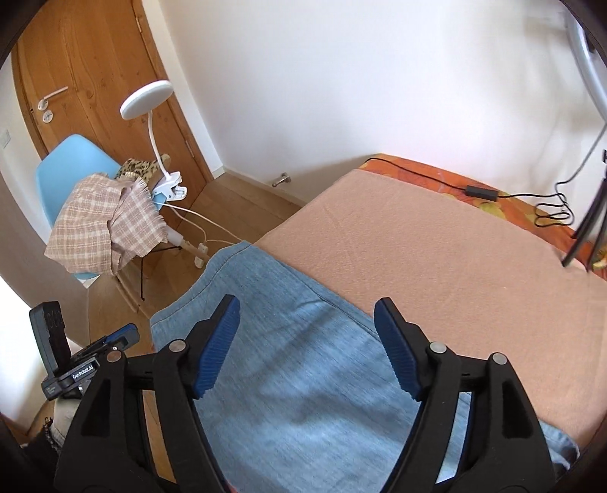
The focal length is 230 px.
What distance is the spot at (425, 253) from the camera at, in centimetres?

Around 29.7 cm.

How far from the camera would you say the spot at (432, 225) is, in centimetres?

32.7 cm, roughly.

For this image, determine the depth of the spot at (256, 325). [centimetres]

27.9 cm from the camera.

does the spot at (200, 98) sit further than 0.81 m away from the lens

Yep.

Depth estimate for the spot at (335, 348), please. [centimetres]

23.3 cm, roughly.

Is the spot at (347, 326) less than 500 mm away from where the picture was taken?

Yep.

